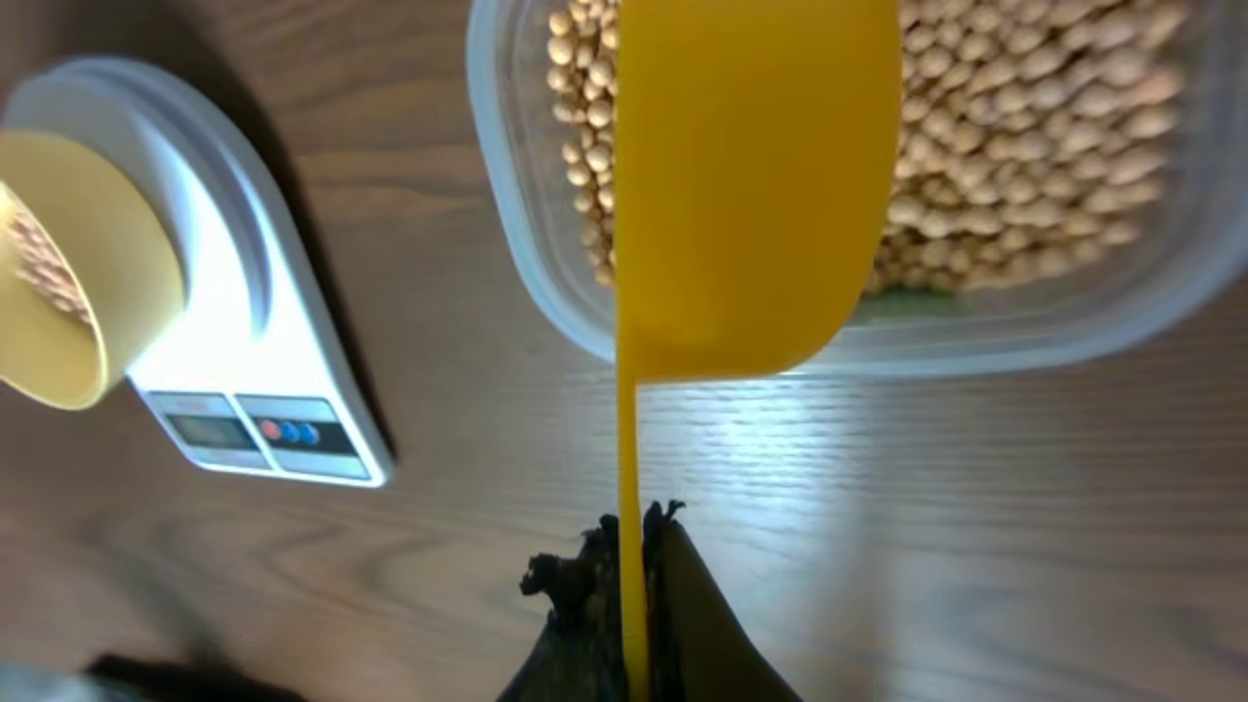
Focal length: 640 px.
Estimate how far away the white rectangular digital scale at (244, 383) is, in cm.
29.5
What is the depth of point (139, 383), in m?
0.354
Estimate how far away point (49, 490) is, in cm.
50.4
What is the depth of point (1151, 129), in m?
0.127
